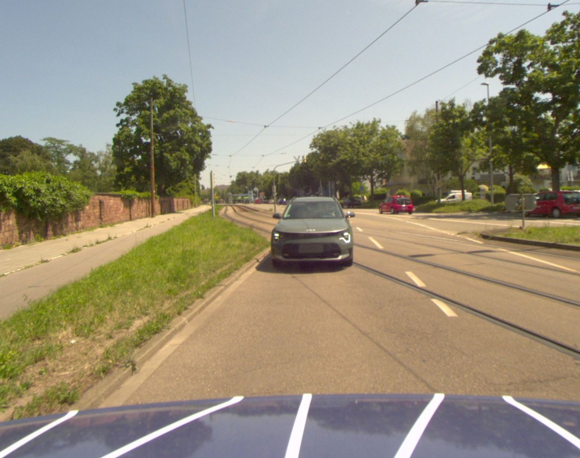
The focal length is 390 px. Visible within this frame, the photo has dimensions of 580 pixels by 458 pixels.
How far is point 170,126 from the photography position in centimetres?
4471

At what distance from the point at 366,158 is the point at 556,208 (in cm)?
3056

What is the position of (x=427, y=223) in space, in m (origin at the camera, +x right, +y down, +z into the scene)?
(7.31, -0.37, 20.35)

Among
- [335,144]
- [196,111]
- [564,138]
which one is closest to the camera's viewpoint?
[564,138]

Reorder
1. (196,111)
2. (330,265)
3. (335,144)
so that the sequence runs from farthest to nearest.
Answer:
1. (335,144)
2. (196,111)
3. (330,265)

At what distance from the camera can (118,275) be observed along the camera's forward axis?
26.7 ft

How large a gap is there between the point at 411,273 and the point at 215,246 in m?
6.86

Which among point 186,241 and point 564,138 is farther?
point 564,138

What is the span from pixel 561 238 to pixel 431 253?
363 centimetres

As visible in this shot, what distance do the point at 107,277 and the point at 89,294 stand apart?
928 millimetres

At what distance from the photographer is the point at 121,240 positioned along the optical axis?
16881 mm

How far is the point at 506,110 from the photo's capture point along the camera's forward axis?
22730mm

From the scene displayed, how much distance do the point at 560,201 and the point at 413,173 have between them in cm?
3167

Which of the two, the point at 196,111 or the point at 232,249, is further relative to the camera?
the point at 196,111

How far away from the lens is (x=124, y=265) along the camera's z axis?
31.8ft

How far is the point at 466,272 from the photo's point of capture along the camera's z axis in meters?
8.06

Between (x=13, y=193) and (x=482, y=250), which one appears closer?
(x=482, y=250)

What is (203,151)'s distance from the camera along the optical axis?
48711 mm

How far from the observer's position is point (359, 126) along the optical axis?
179ft

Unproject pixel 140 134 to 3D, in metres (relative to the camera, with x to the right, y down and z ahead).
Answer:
(-18.81, -12.13, 49.79)

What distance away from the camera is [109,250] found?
13577mm

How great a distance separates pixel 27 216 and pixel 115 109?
35547mm

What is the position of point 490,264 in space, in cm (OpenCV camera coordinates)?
(462, 80, 882)
